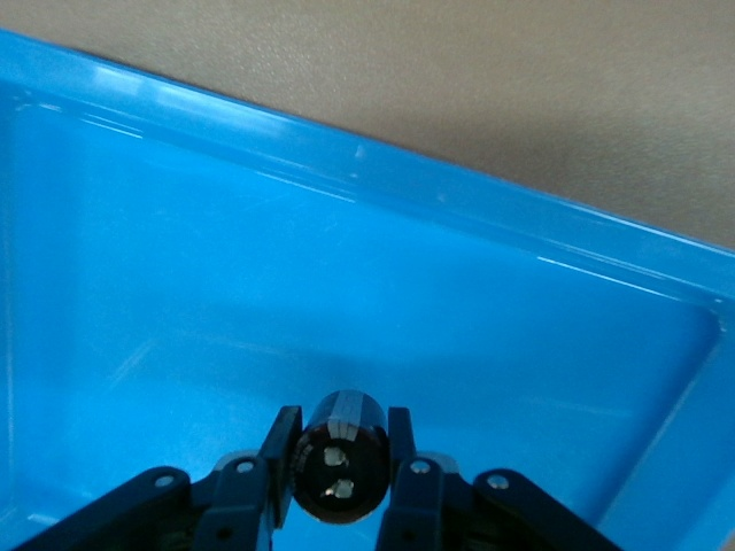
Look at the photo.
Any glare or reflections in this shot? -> Yes, there are some bright reflections along the blue rim and on the dark cylinder held by the gripper.
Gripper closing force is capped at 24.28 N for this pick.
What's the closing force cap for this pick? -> The closing force is capped at 24.28 N.
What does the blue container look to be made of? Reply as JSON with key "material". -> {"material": "plastic"}
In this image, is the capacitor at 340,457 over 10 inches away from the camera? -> Nope.
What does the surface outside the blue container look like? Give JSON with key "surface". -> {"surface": "plain beige-brown"}
